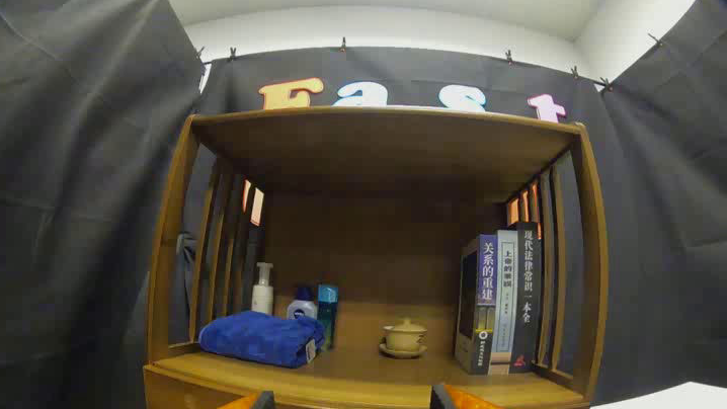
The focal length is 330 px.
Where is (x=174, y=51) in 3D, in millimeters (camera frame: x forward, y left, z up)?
(1098, 772, 796)

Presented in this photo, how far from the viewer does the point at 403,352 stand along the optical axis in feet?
1.736

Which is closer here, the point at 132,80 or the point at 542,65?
the point at 132,80

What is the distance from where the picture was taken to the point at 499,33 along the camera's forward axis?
4.939 feet

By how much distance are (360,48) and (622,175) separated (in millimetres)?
1335

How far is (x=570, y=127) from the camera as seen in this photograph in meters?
0.389

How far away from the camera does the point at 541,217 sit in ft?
1.675

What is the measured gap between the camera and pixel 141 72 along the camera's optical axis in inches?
35.70

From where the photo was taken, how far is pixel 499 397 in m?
0.300

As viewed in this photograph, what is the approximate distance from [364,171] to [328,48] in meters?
1.191

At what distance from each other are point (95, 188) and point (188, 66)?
83.0cm

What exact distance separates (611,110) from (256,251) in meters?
1.694

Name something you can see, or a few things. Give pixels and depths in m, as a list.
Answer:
- small lidded cup [404,336]: 0.536 m
- folded blue towel [260,338]: 0.420 m
- wooden cabinet [372,289]: 0.676 m

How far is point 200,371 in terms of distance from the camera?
32.2 centimetres

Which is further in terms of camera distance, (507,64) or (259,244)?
(507,64)

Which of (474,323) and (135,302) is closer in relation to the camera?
(474,323)

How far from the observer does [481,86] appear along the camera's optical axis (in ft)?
4.315

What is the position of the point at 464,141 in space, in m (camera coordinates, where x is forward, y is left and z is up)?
(0.475, -0.149, 0.113)
